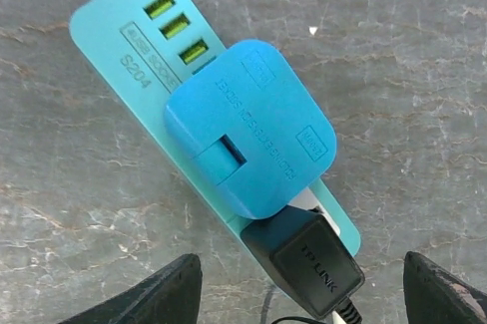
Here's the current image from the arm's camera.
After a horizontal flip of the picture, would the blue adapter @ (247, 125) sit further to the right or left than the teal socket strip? left
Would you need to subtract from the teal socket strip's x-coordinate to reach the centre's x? no
